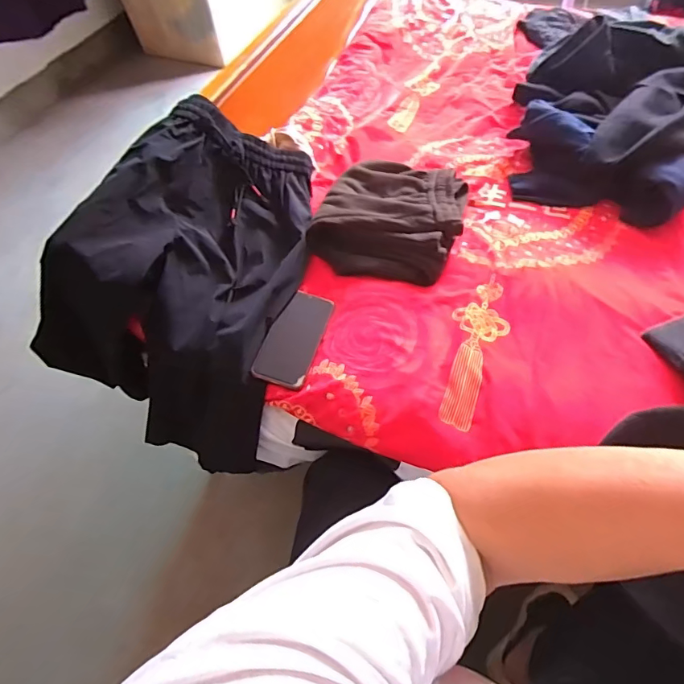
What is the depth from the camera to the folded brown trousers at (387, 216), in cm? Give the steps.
Edges: (309, 226), (463, 226)
Physical size across the view ~ 26.7 cm
Size in the image = 463 - 309 = 154 px
Focal length ~ 480 px
Distance from the camera = focal length * physical size / size in the image = 480 * 26.7 / 154 = 83.2 cm
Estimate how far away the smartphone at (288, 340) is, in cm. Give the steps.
Edges: (311, 294), (273, 384)
Physical size across the view ~ 14.4 cm
Size in the image = sqrt((311 - 273)**2 + (384 - 294)**2) = 98 px
Distance from the camera = focal length * physical size / size in the image = 480 * 14.4 / 98 = 70.5 cm
